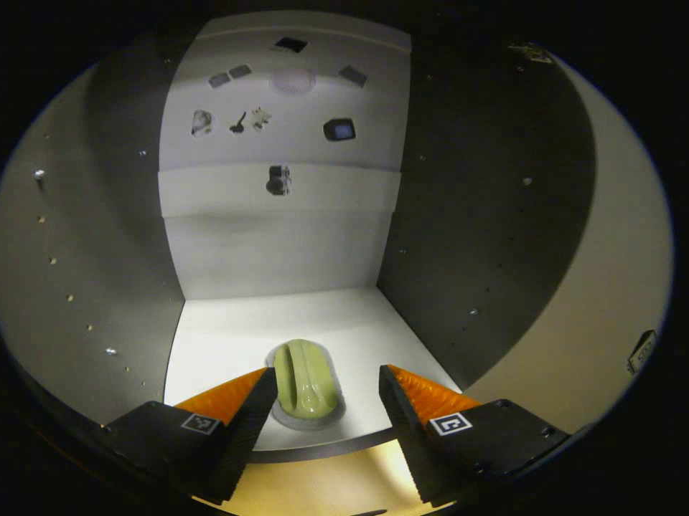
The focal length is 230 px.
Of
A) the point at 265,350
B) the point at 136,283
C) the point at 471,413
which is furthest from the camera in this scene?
the point at 265,350

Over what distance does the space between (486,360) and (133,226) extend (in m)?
0.430

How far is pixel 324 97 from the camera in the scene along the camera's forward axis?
0.271 m

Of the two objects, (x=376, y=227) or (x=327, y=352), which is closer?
(x=327, y=352)

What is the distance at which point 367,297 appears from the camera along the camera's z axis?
422 mm

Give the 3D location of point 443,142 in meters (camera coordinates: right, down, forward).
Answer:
(0.134, -0.173, 0.249)

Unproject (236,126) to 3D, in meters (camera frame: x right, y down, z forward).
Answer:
(-0.152, -0.219, 0.254)

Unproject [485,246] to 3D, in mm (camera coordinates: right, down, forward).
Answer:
(149, -14, 210)

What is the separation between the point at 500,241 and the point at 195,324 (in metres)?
0.422

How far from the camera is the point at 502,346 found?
17.5 centimetres

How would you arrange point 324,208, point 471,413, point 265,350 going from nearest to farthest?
point 471,413
point 265,350
point 324,208

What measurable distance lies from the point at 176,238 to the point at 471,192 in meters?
0.410

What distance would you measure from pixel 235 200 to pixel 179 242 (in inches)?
4.72

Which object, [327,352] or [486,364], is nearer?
[486,364]

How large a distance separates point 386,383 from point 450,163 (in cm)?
27.8

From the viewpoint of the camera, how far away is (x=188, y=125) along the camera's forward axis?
0.728 ft

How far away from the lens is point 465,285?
0.240m

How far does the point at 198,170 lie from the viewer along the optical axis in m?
0.261

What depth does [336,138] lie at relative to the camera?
12.35 inches

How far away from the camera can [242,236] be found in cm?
32.9

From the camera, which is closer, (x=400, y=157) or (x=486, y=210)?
(x=486, y=210)

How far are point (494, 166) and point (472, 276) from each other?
13.8cm

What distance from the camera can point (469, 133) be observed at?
0.658ft
